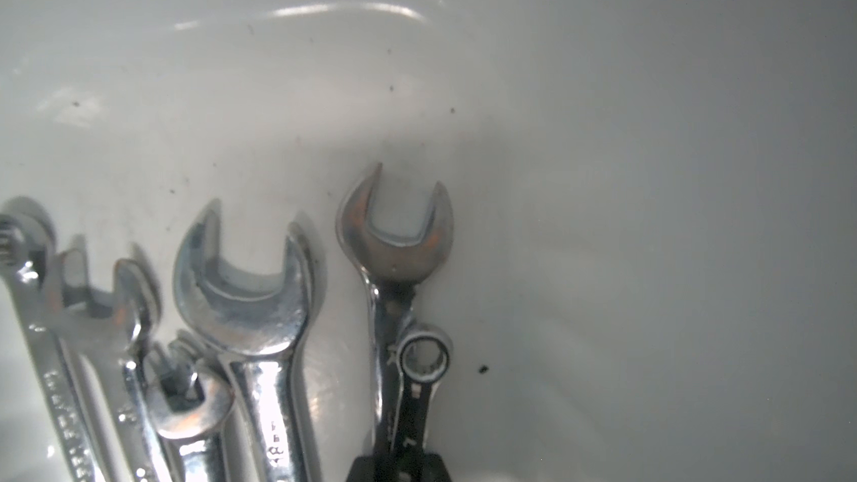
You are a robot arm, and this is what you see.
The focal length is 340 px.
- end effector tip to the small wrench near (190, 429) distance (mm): 55
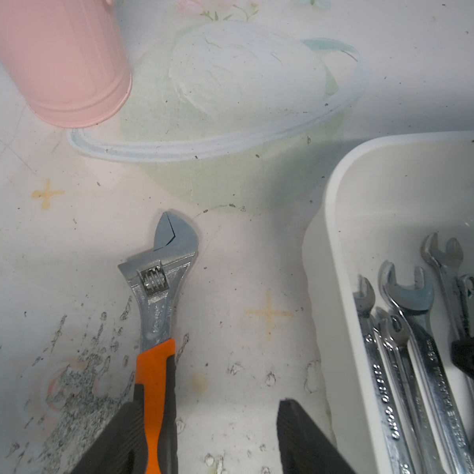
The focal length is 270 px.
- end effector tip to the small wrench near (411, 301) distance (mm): 172
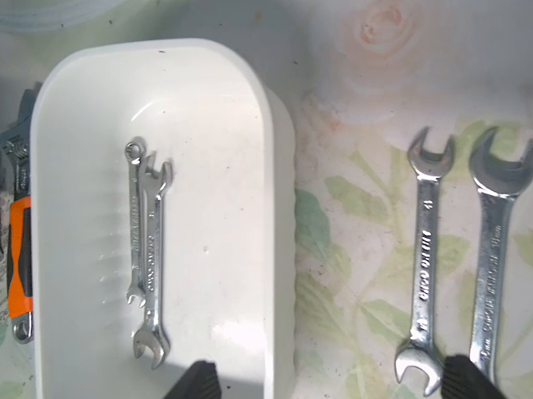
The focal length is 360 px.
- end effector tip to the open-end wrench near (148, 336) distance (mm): 238
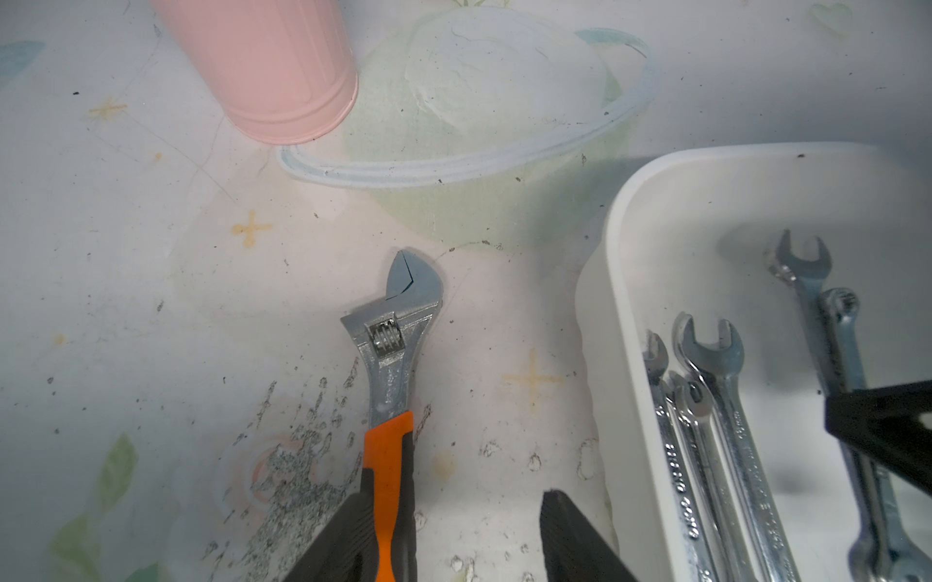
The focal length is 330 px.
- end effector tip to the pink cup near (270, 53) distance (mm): 210
